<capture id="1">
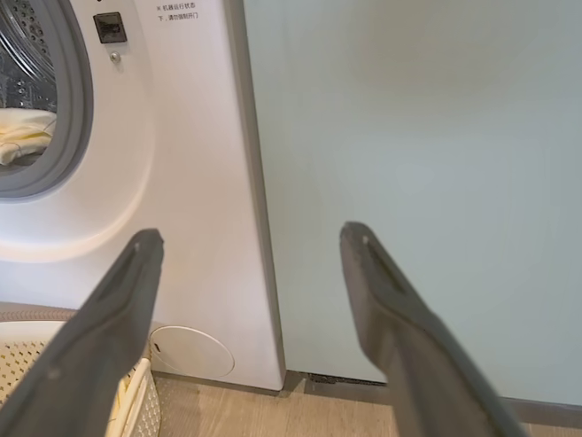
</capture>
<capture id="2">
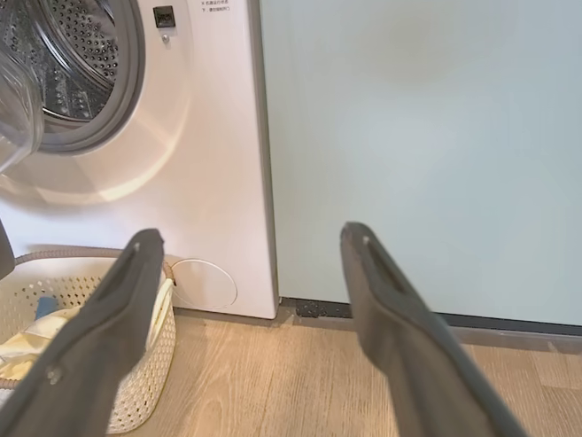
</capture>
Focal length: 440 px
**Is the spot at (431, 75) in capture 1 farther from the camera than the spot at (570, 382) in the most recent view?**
no

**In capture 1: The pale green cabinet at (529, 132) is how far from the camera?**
approximately 12 inches

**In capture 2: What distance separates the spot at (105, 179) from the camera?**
approximately 23 inches

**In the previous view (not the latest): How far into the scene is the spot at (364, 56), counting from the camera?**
approximately 11 inches

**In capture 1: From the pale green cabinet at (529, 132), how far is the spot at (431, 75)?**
approximately 3 inches

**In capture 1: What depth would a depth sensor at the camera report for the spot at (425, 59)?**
approximately 11 inches

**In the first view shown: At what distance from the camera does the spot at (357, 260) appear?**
approximately 4 inches

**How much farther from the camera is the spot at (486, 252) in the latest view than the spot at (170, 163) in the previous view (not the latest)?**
8 inches

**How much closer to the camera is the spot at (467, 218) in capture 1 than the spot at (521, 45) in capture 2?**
2 inches

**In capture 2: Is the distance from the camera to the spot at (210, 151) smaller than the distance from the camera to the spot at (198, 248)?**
yes

